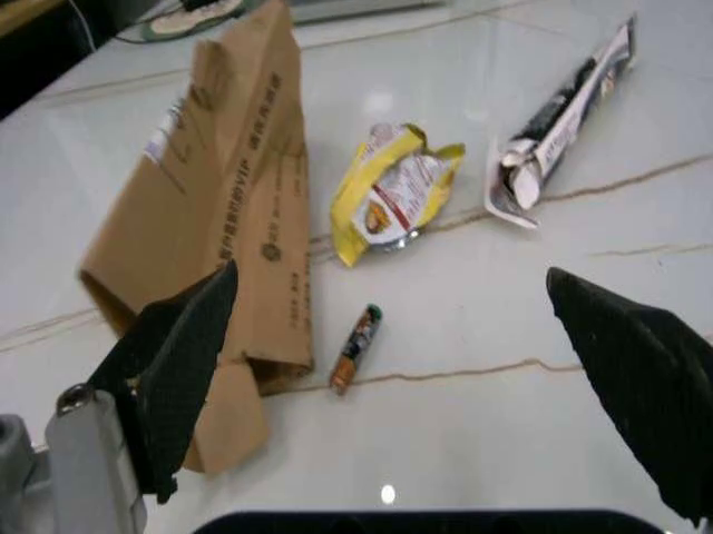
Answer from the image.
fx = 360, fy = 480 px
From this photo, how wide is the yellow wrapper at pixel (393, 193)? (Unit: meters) About 0.06 m across.
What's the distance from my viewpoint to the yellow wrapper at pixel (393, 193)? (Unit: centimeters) Estimated at 23 cm.
